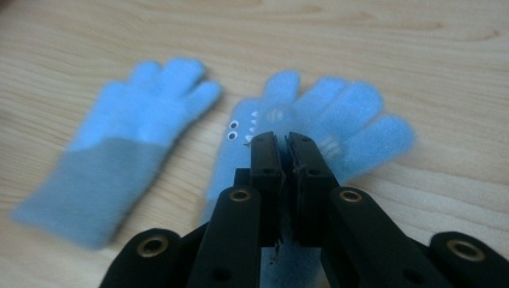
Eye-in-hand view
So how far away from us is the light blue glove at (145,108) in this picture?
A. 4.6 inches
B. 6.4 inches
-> B
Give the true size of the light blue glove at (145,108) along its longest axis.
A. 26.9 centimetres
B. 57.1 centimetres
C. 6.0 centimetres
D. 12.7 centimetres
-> D
